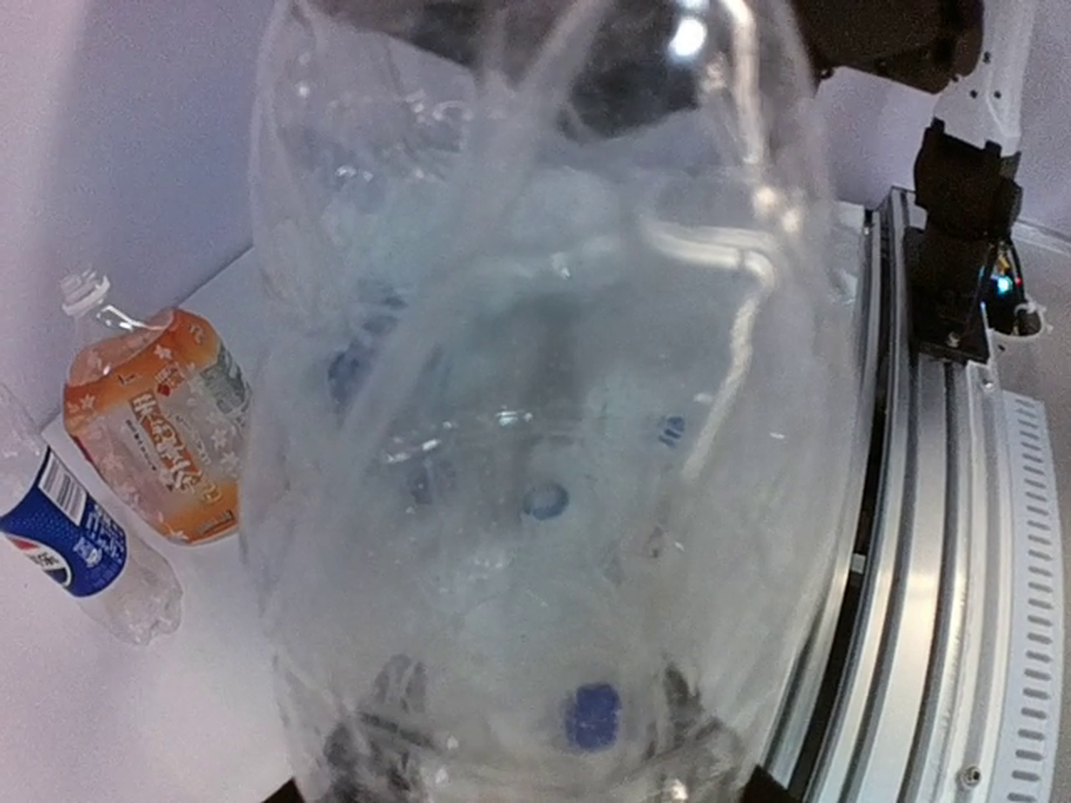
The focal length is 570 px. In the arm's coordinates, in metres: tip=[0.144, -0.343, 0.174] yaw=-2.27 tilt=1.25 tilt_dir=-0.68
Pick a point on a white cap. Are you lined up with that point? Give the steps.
White cap: at (84, 291)
Spot straight below the gripper: (563, 792)
Offset right in the picture ~ -0.239 m
Offset up in the picture ~ 0.178 m
Picture right, in the arm's axes = (cos(yaw), sin(yaw)) = (cos(-2.27), sin(-2.27)) = (-0.644, -0.765)
Picture up, in the arm's axes = (-sin(yaw), cos(yaw)) = (0.765, -0.644)
Move = offset right * picture right + offset up * picture up = -0.239 * (-0.644, -0.765) + 0.178 * (0.765, -0.644) = (0.290, 0.068) m
Goal = tip + move = (0.144, -0.343) + (0.290, 0.068) = (0.434, -0.275) m
Length of the move = sqrt(0.290**2 + 0.068**2) = 0.298 m
Lined up (within 0.02 m)? 0.298 >= 0.02, so no
